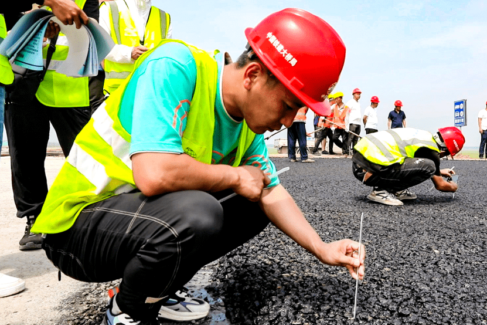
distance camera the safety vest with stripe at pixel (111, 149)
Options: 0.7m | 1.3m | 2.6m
1.3m
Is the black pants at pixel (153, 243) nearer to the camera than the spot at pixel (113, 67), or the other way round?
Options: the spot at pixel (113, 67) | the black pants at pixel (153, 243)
the black pants at pixel (153, 243)
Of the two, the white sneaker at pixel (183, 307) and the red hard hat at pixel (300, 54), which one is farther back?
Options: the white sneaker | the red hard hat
the white sneaker
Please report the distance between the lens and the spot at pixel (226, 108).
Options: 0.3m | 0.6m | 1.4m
1.4m
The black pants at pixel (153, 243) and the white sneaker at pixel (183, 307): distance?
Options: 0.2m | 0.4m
0.4m
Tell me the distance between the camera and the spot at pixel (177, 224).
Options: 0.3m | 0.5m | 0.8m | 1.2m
1.2m
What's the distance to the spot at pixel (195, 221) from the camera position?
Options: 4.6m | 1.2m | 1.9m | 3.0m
1.2m
